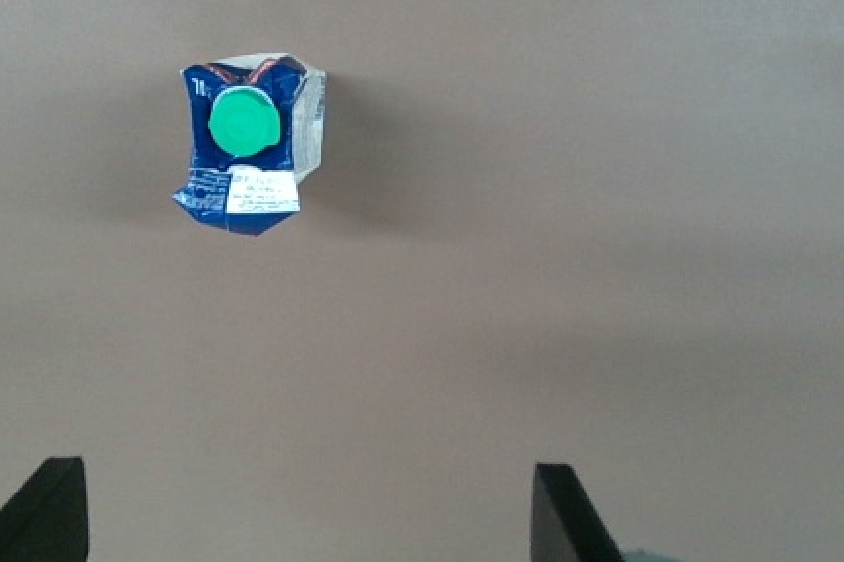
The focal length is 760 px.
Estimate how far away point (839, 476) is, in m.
0.619
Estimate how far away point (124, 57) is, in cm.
54.9
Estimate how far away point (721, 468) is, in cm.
61.6
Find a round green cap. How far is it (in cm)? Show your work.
Pixel: (241, 124)
Edges: (227, 88), (258, 151)
Size in pixels = √((258 − 227)² + (151 − 88)²) = 70 px
True size ≈ 3.4 cm
Depth = focal length × true size ÷ size in pixels = 760 × 3.4 ÷ 70 = 36.9 cm
